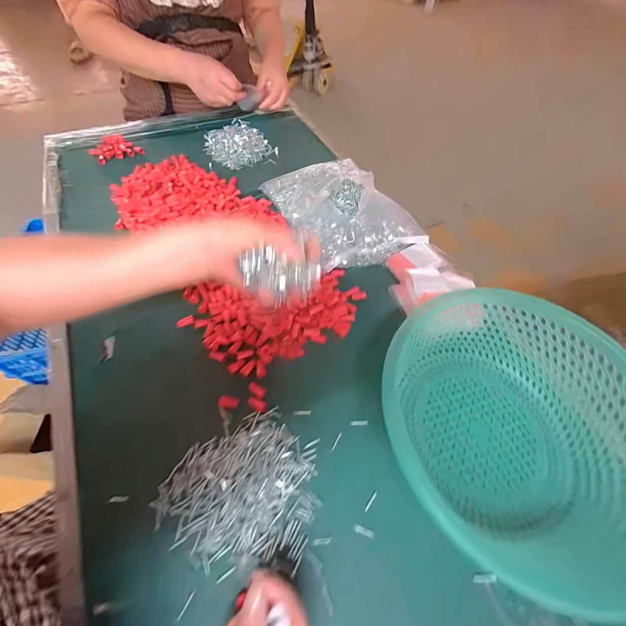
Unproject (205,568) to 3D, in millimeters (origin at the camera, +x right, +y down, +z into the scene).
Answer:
(-101, 242, 278)

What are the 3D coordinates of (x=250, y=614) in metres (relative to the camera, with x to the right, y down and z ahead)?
(-0.045, 0.217, 0.211)

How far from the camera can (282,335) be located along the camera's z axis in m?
0.41

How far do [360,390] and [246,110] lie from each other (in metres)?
0.77

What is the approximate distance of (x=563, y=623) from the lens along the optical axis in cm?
26.4

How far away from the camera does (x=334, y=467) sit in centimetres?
32.9

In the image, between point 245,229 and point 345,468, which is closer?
point 245,229

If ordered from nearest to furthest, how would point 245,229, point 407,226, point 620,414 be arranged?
point 245,229 → point 620,414 → point 407,226

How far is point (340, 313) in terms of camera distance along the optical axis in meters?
0.43

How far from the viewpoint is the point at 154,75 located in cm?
67.1

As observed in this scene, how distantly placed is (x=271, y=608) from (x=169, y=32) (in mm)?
1047

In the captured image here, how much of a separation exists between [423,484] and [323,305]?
0.817 feet

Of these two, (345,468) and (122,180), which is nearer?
(345,468)

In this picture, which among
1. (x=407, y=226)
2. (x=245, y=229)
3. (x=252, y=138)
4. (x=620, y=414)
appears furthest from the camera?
(x=252, y=138)

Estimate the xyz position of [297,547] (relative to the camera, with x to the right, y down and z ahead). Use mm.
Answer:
(-15, 229, 287)

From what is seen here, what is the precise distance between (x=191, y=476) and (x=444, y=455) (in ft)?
0.93

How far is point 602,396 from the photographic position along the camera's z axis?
0.33 meters

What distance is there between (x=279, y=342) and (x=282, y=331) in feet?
0.05

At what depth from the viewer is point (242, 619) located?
0.686 ft

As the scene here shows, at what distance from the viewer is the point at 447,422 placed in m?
0.36

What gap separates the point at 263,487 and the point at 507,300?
34.5 centimetres

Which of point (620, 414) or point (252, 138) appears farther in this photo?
point (252, 138)

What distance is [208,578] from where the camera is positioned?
0.27 meters
